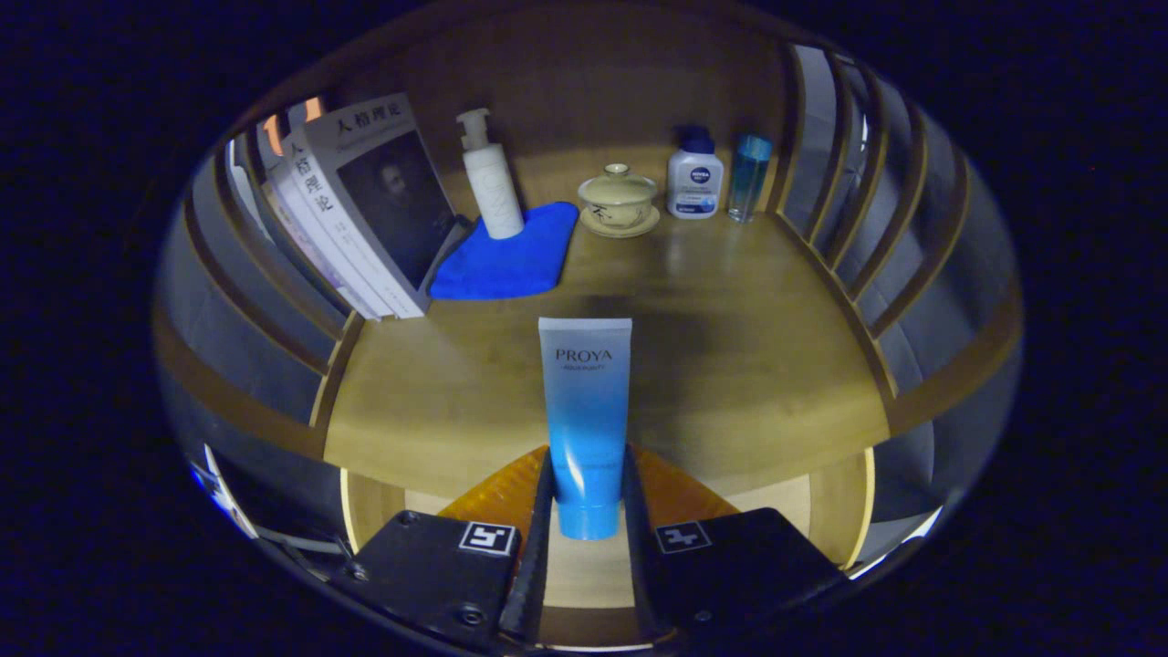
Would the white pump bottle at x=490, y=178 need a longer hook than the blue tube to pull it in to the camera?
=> Yes
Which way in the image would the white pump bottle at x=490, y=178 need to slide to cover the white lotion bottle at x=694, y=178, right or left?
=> Right
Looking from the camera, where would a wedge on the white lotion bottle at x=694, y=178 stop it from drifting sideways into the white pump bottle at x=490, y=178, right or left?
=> Left
